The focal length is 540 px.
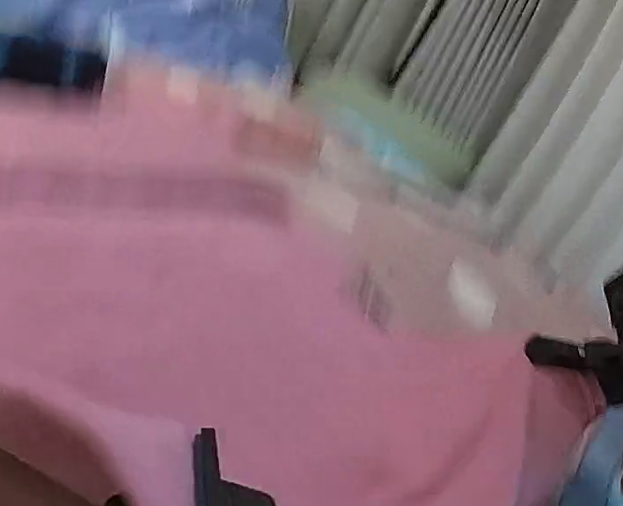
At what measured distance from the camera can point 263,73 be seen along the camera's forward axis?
4.631ft

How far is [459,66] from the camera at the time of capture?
4.819 feet

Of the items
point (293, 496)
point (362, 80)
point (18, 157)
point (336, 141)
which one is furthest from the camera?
point (362, 80)

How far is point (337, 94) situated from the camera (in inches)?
59.80

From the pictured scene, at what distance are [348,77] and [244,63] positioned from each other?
0.348 m

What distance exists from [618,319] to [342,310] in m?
0.237

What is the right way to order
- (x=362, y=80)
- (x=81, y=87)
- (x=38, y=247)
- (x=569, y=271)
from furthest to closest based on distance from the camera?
(x=362, y=80)
(x=569, y=271)
(x=81, y=87)
(x=38, y=247)

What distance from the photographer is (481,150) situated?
148.7 cm

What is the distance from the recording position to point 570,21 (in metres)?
1.283

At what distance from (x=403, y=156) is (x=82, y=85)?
88.7 centimetres

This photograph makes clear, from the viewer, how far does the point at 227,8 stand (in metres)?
1.336

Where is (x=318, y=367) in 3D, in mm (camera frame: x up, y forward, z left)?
(-64, 305, -5)

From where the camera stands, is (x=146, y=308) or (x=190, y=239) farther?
(x=190, y=239)

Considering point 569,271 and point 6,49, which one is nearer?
point 6,49

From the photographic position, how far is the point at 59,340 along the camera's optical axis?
0.226 m

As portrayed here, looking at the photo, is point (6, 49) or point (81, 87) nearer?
point (6, 49)

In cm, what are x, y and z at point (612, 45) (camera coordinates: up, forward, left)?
(56.6, 123.0, -84.3)

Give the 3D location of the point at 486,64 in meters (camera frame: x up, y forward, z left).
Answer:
(0.529, 1.417, -0.510)

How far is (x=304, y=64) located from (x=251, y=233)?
152.1 cm

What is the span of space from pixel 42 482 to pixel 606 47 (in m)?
1.556

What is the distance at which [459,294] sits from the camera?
570mm

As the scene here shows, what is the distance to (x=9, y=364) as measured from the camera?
195mm

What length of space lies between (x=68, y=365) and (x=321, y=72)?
153.0cm
